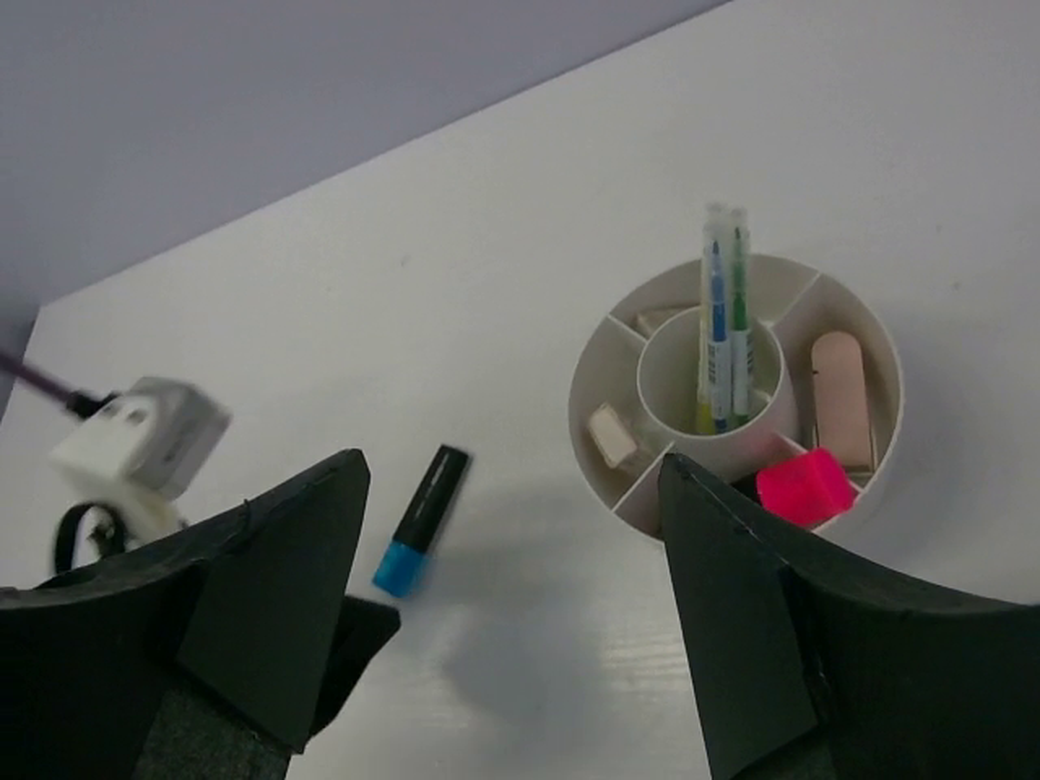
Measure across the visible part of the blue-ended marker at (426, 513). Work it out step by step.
Physical size: about 10.3 cm
Opposite edges: (390, 592), (456, 449)
Apparent size = sqrt((456 - 390)^2 + (592 - 449)^2) = 157 px
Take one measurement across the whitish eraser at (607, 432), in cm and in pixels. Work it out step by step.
Physical size: about 3.0 cm
Opposite edges: (594, 412), (627, 461)
Apparent size = sqrt((627 - 594)^2 + (461 - 412)^2) = 59 px
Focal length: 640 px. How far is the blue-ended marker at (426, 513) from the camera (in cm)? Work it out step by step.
Distance = focal length * physical size / apparent size = 640 * 10.3 / 157 = 42.0 cm
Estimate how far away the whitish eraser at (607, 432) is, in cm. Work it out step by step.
Distance = focal length * physical size / apparent size = 640 * 3.0 / 59 = 32.5 cm
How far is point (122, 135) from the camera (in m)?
0.602
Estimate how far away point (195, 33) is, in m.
0.517
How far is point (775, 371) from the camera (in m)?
0.268
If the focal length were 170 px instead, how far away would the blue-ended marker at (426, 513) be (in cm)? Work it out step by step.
Distance = focal length * physical size / apparent size = 170 * 10.3 / 157 = 11.2 cm
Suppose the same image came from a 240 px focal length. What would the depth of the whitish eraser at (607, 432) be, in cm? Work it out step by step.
Distance = focal length * physical size / apparent size = 240 * 3.0 / 59 = 12.2 cm
